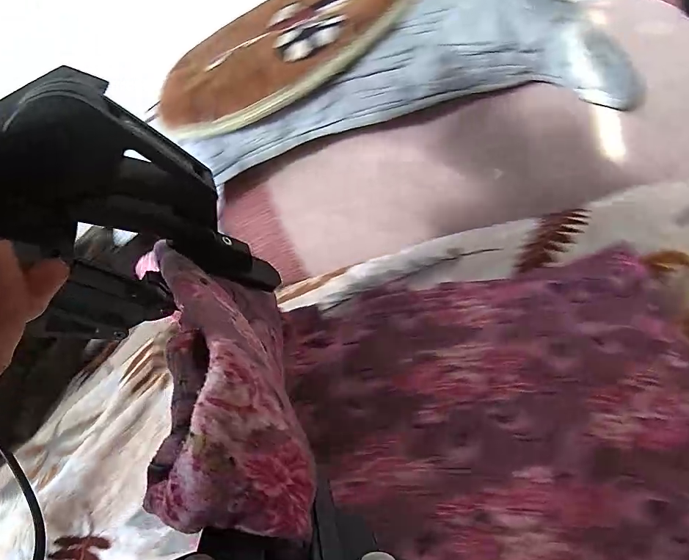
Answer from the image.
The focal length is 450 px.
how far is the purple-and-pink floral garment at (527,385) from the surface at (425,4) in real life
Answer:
0.367 meters
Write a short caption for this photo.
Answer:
Gripper lifting floral fabric
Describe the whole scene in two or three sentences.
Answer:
A black gripper holds a bunched piece of pink and purple floral fabric above a surface covered in soft textiles. More floral fabric in similar colours lies to the right, on a cream cloth with brown leaf-like patterns. Behind it are a pale pink item and a light blue one with a brown patch, and part of a hand shows at the left edge.
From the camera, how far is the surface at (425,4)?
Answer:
0.385 meters
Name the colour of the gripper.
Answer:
Black
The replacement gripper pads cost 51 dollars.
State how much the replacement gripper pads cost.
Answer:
The replacement gripper pads cost 51 dollars.
